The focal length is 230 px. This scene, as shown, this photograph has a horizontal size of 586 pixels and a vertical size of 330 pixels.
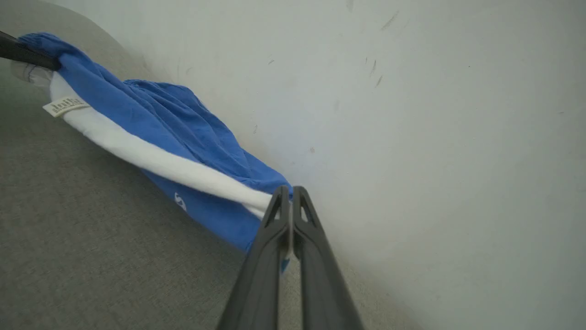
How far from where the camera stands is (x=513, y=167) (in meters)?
0.26

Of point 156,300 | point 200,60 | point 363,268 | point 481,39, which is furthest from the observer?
point 200,60

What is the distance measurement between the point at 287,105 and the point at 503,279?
1.330 feet

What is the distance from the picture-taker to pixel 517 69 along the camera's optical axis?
0.753 ft

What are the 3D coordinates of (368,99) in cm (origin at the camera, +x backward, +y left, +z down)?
(-31.9, -10.9, -8.9)

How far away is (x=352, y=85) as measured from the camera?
12.80 inches

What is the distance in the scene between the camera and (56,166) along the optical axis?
20.5 centimetres

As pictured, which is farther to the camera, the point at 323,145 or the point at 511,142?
the point at 323,145

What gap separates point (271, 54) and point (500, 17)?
29.6cm

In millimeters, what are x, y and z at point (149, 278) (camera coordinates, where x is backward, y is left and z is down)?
(-181, 114, 93)

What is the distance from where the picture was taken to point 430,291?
0.36 m

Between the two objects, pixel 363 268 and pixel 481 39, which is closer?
pixel 481 39

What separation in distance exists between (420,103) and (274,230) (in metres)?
0.29

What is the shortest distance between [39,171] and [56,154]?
2.6 cm

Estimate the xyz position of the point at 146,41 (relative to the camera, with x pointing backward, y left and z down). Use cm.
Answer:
(-55.6, 35.7, -30.3)

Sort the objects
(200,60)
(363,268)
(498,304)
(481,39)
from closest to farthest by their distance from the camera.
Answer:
(481,39) → (498,304) → (363,268) → (200,60)

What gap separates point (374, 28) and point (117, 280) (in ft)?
1.23

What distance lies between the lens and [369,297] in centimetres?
30.1

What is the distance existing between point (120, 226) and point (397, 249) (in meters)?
0.38

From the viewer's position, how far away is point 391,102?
0.30 meters

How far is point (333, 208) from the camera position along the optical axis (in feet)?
1.35

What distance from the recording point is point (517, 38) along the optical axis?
22.2 cm

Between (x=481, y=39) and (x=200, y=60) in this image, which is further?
(x=200, y=60)
